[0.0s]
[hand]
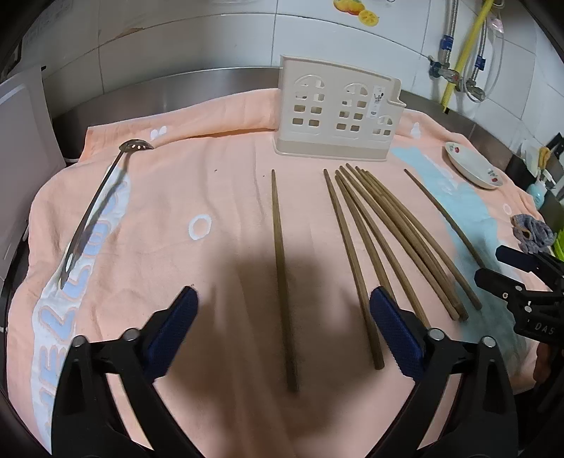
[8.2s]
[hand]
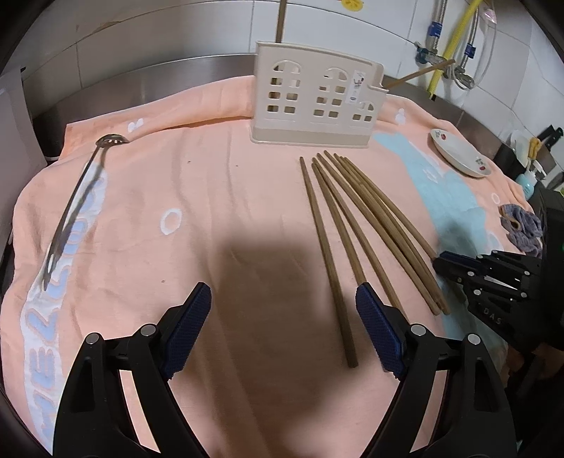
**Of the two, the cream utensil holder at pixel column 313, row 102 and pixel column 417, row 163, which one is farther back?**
pixel column 417, row 163

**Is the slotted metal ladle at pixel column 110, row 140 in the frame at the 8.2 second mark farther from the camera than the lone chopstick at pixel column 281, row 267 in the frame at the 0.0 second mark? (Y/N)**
Y

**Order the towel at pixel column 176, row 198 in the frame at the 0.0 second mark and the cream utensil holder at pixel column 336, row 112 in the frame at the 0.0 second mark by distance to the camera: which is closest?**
the towel

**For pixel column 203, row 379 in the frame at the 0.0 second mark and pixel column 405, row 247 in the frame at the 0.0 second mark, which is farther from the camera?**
pixel column 405, row 247 in the frame at the 0.0 second mark

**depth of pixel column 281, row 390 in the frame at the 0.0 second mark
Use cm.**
11.2 cm

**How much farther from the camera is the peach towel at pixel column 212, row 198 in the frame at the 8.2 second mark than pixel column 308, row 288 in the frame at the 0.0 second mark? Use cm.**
4.2 cm

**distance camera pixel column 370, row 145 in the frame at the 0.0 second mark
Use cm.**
30.3 cm

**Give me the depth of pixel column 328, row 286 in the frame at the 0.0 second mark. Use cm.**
16.8 cm

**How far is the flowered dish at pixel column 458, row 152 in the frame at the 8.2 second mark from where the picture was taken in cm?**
40.1 cm

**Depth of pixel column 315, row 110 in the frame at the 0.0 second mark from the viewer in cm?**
25.5 cm

